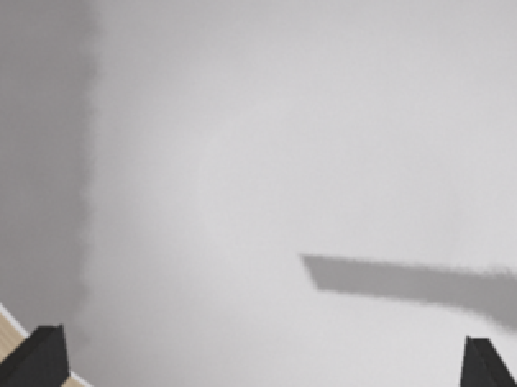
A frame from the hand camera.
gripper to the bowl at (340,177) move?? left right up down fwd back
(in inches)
Right 0.7 in / up 1.4 in / forward 1.3 in.
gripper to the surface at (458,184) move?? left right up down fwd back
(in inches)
Right 1.9 in / up 1.4 in / forward 1.0 in.
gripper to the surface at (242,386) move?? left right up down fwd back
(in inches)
Left 0.6 in / down 1.9 in / forward 2.2 in.
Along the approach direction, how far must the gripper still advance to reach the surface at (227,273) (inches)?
2.2 in.
